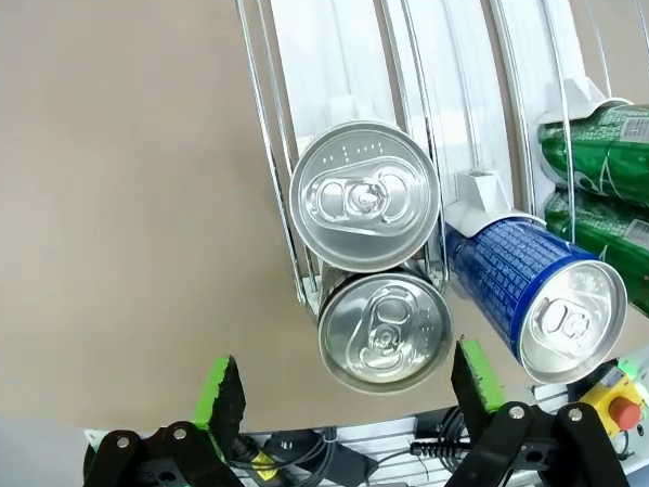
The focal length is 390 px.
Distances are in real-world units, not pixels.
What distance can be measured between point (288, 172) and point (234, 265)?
0.076 m

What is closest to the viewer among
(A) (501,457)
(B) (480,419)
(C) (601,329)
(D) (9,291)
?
(A) (501,457)

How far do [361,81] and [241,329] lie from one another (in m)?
0.194

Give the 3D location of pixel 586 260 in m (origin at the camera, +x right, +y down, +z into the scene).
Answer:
(0.093, 0.006, 0.118)

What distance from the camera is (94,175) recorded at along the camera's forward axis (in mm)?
259

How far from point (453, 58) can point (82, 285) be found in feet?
1.078

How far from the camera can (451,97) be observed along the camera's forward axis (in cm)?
23.2

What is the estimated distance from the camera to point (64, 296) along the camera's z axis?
0.942ft

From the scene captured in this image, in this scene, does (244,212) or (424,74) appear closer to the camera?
(424,74)

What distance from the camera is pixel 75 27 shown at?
9.01 inches

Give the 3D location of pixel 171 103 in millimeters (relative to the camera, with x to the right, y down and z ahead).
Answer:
(-104, -97, 245)

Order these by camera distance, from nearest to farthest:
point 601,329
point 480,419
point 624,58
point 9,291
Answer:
point 480,419, point 601,329, point 624,58, point 9,291

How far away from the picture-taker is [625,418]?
1.173 ft

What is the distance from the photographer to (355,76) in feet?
0.758

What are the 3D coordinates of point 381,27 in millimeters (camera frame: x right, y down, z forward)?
(37, -137, 223)

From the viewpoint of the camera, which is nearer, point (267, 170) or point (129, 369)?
point (267, 170)

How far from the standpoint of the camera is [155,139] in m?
0.252

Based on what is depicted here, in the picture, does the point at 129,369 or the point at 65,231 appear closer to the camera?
the point at 65,231

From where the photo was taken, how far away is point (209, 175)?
0.845 ft

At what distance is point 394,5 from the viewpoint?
219 millimetres

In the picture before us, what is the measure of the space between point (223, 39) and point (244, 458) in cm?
49.0

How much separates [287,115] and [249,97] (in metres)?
0.028

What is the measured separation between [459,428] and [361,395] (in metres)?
0.250
